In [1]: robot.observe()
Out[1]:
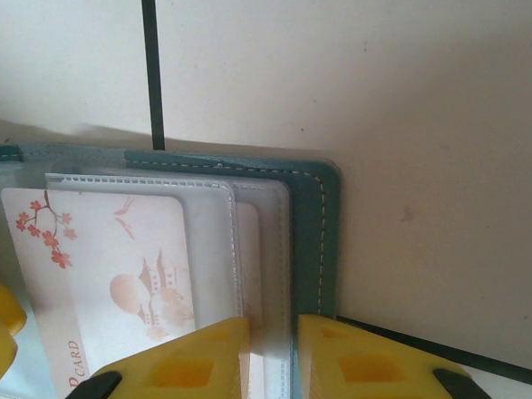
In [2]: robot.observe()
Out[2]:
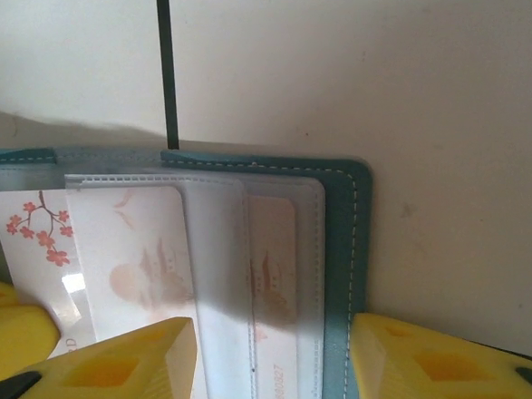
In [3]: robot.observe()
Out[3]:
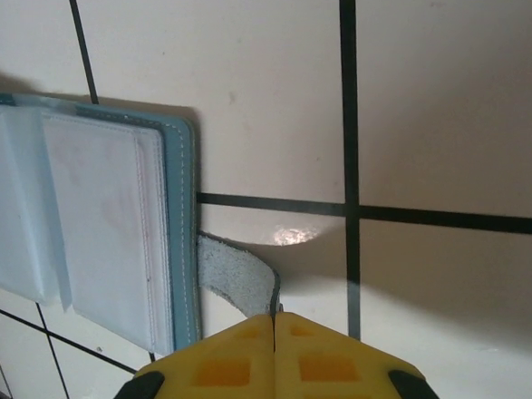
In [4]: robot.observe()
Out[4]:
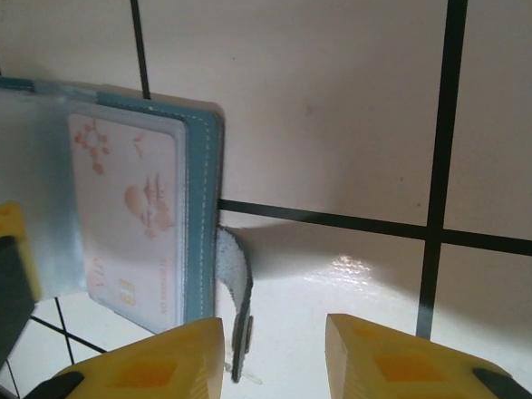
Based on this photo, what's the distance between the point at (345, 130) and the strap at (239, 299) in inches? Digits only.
2.8
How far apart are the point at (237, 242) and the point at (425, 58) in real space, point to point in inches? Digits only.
3.1
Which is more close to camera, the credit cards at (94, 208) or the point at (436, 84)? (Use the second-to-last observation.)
point at (436, 84)
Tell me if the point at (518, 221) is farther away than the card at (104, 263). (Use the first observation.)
No.
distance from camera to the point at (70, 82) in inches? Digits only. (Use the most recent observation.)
5.9
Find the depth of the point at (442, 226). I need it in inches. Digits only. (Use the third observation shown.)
3.5
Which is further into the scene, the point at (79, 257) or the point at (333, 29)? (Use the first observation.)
point at (79, 257)
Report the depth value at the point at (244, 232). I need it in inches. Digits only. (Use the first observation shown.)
3.4
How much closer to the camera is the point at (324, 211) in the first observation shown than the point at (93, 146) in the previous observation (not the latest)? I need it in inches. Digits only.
1.9
